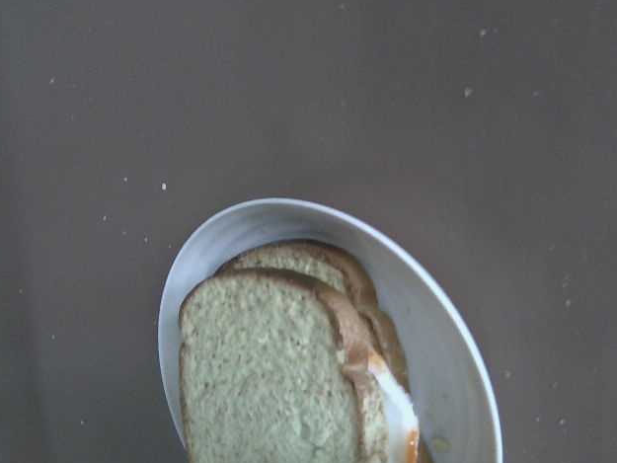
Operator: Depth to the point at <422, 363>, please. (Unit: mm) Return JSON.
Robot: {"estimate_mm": 207}
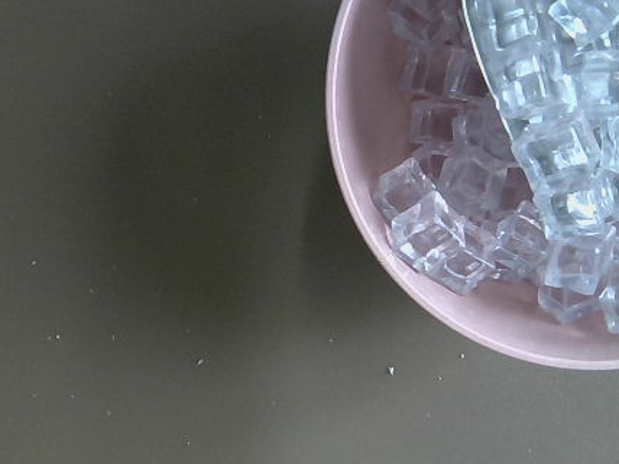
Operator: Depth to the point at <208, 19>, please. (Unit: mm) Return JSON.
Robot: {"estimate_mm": 336}
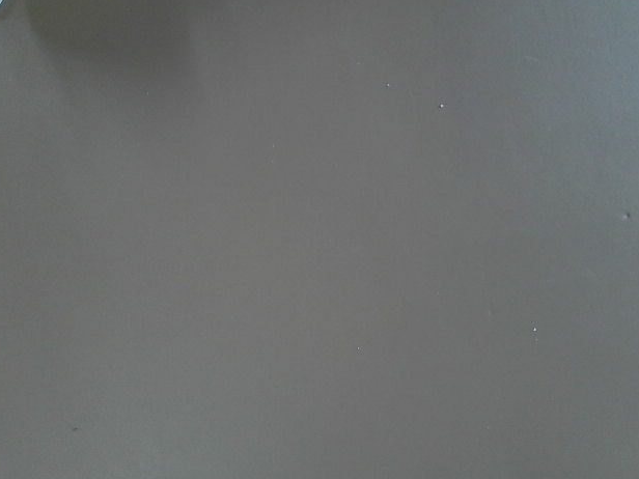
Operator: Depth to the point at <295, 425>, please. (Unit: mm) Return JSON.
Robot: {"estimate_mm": 360}
